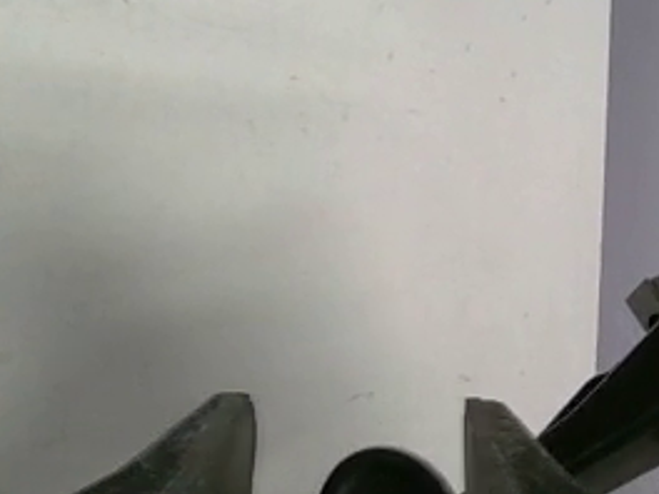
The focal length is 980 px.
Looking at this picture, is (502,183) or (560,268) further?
(560,268)

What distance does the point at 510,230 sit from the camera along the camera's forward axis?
588 millimetres

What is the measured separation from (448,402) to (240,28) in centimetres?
25.3

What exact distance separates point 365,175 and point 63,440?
19.5 cm

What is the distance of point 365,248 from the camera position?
45.2 cm

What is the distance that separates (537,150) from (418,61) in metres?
0.161

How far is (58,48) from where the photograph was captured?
0.990ft

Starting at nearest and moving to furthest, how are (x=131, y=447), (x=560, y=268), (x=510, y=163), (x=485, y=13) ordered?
(x=131, y=447) < (x=485, y=13) < (x=510, y=163) < (x=560, y=268)

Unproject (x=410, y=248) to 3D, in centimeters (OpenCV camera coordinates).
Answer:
(4.1, 0.1, 48.7)

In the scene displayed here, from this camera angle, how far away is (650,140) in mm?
779

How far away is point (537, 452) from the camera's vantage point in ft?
0.375

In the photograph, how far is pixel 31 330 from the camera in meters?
0.297

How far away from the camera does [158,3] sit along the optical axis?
335mm

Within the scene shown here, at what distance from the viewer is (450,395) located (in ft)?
1.762

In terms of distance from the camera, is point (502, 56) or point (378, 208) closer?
point (378, 208)

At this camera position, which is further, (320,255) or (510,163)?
(510,163)

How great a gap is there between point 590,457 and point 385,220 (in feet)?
1.041

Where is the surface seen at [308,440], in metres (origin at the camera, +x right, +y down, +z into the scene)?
(-0.009, 0.084, 0.424)

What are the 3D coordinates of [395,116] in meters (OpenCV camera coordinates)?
(0.032, -0.061, 0.467)

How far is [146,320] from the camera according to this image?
0.338 meters

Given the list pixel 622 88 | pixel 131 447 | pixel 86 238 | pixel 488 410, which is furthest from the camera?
pixel 622 88

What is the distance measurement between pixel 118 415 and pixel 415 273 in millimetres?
205

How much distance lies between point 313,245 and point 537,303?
10.31 inches
